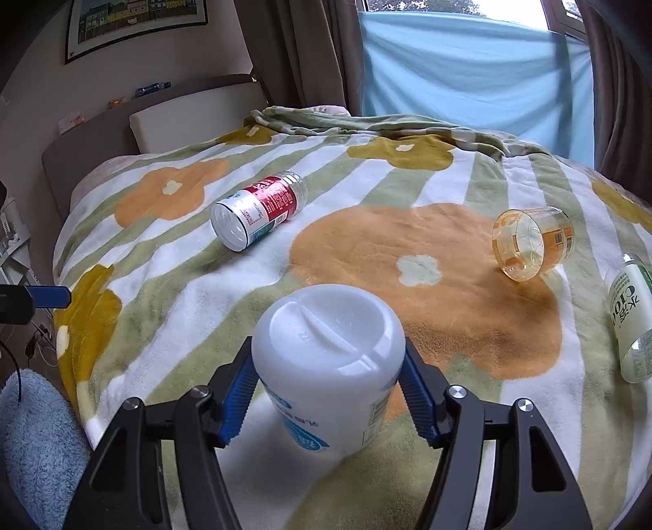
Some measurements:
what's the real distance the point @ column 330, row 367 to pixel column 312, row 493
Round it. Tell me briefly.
Looks like 8 centimeters.
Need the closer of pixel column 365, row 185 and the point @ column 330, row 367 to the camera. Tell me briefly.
The point @ column 330, row 367.
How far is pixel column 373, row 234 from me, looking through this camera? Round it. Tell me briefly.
Estimated at 27 centimeters.
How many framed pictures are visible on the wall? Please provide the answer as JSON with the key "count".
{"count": 1}
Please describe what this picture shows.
A black two-fingered gripper with blue pads is positioned around a white plastic container above a bed with a striped floral cover, on which several other containers are lying.
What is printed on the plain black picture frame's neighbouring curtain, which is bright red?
The curtain near the framed picture is not bright red but a dark greyish brown, and no print is visible on it.
